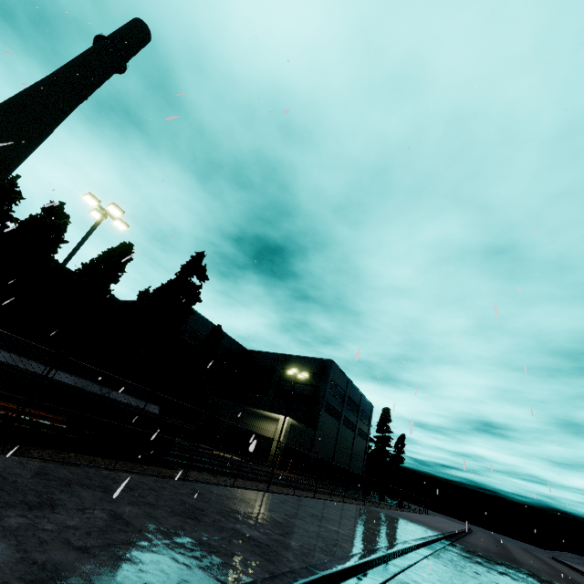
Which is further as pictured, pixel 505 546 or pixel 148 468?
pixel 505 546

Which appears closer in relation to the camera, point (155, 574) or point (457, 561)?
point (155, 574)

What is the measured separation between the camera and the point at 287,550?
5.61 metres

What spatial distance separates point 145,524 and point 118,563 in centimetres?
154

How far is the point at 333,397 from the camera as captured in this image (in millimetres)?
43281

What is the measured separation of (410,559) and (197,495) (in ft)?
24.7

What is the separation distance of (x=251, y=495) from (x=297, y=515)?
185 cm

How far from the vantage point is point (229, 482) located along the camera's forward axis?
11891 mm

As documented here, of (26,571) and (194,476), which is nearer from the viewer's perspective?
(26,571)

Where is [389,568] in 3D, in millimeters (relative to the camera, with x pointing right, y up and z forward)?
(2568, -7293, 7715)

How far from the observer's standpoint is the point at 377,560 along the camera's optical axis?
7.43 metres

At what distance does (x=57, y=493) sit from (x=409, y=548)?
11806mm

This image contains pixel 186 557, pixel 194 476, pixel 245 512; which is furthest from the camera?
pixel 194 476

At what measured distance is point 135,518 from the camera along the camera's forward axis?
183 inches

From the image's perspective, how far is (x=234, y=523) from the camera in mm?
6250

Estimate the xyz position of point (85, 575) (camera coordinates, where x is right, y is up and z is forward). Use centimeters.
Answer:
(-200, -274, 282)

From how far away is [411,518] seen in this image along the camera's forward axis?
25.7m

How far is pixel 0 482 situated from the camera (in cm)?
431

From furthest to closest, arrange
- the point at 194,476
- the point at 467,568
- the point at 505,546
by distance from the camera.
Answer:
the point at 505,546, the point at 467,568, the point at 194,476

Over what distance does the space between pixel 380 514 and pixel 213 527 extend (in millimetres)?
19569

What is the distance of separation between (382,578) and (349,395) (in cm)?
4451

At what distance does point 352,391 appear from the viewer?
1978 inches

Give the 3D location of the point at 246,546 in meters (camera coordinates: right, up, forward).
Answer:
(-0.79, -4.44, 5.11)
